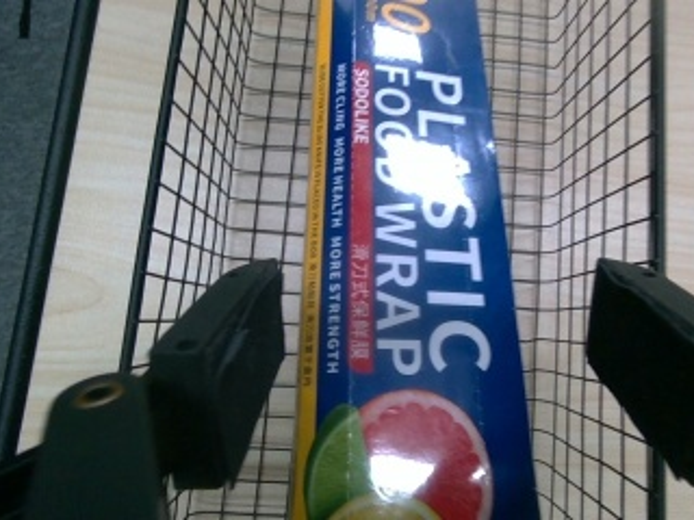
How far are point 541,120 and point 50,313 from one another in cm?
23.6

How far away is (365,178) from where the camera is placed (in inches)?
4.52

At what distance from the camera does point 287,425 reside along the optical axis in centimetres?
20.7

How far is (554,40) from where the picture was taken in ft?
0.737

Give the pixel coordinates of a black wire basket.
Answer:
[606,131]

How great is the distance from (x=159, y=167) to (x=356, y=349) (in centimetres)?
8.5

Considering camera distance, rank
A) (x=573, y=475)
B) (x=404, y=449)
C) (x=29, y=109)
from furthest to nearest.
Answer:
(x=29, y=109)
(x=573, y=475)
(x=404, y=449)

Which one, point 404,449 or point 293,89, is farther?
point 293,89

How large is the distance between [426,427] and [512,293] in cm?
3.7

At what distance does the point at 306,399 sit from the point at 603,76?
22.1 centimetres

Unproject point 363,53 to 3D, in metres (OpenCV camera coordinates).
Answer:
(0.005, -0.057, 0.130)

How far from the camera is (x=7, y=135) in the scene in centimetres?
90.8

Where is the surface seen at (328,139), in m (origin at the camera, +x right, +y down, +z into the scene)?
(-0.004, -0.031, 0.121)

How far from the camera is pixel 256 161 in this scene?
0.216 m

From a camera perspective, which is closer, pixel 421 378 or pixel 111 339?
pixel 421 378

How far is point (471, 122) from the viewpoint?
0.125 m

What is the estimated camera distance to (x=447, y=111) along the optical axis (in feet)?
0.413

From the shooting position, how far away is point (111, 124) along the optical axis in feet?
0.729
